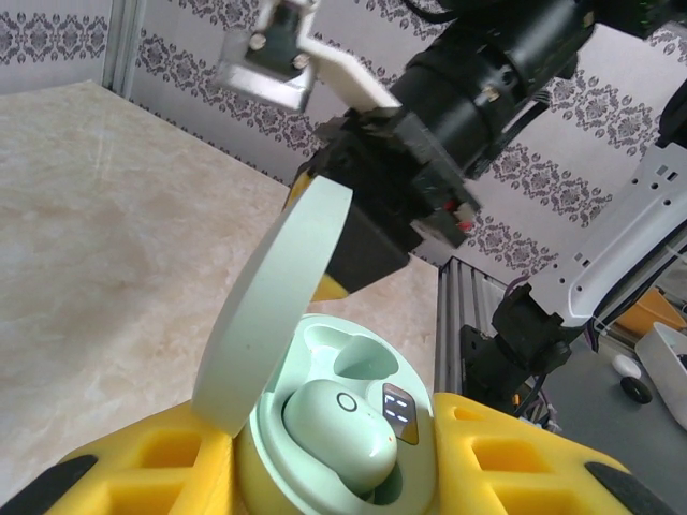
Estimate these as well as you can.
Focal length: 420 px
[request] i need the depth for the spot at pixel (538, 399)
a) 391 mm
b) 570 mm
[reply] b
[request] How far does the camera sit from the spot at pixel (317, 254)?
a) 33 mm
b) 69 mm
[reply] b
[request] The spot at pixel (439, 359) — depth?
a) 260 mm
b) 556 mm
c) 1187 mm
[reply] b
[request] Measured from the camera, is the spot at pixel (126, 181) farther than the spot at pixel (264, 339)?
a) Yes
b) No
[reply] a
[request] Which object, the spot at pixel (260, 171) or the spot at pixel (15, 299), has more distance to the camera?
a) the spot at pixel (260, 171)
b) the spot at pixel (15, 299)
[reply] a
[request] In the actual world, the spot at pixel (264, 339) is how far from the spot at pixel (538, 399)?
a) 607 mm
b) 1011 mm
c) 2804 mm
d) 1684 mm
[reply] a
